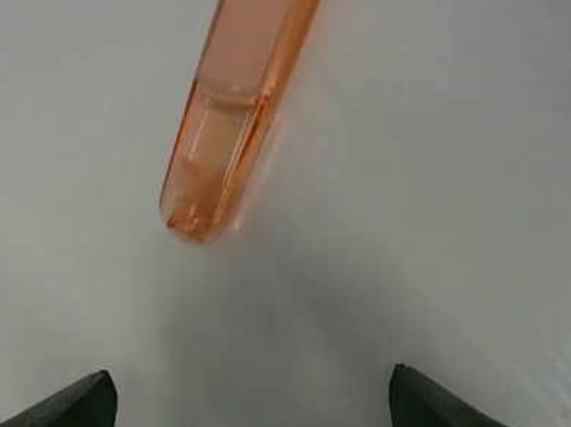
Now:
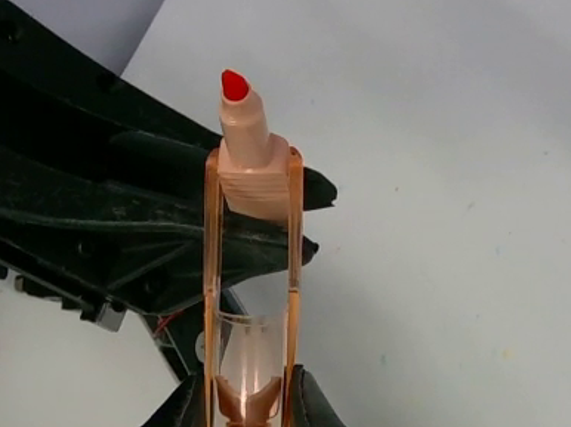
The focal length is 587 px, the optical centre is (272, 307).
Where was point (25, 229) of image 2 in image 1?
moved
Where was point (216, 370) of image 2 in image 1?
moved
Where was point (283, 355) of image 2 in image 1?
moved
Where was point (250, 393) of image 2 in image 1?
moved
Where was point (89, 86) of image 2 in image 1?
moved
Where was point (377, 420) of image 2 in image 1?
out of view
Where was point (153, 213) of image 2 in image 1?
moved
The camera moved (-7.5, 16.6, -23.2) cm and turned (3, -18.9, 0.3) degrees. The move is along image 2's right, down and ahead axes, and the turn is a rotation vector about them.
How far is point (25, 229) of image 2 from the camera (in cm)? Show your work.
Match in image 1: it moved, so can't triangulate
Estimated depth ≈ 19.0 cm
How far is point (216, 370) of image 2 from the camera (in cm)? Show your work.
Match in image 1: it moved, so can't triangulate
Estimated depth ≈ 14.8 cm
